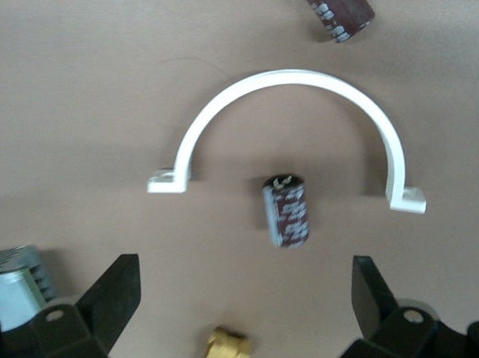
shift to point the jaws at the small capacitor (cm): right by 2.3, up by 0.4
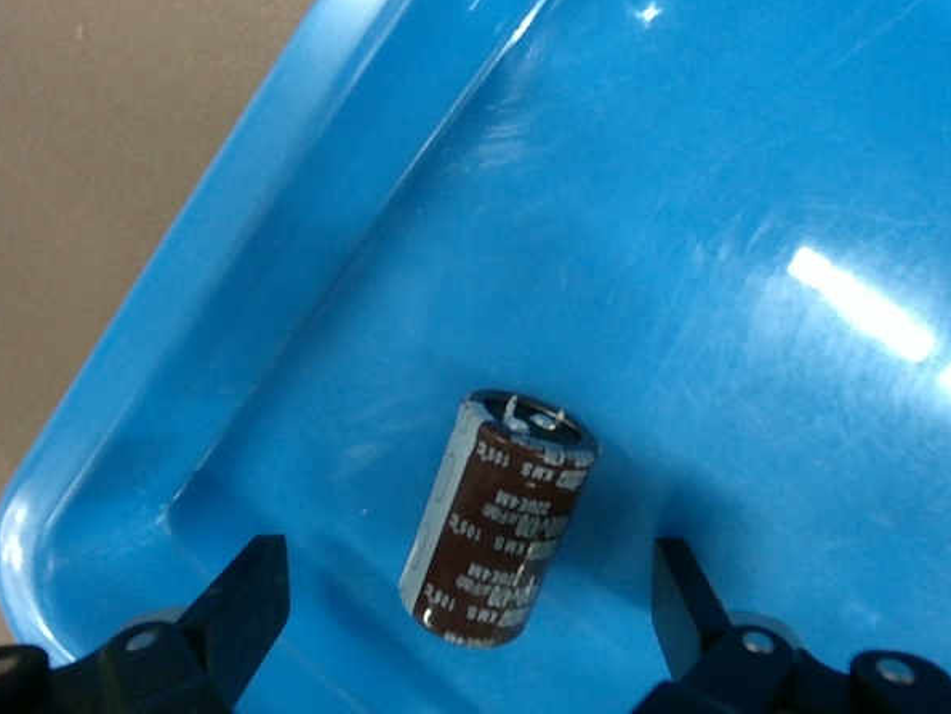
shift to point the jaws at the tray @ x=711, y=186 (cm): right by 5.2, up by 9.6
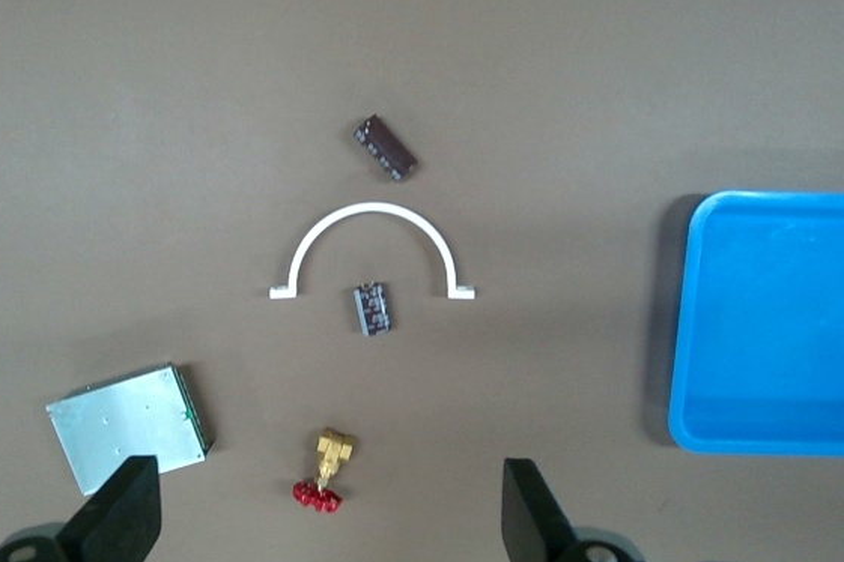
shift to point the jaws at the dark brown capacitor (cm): right by 2.5, up by 13.9
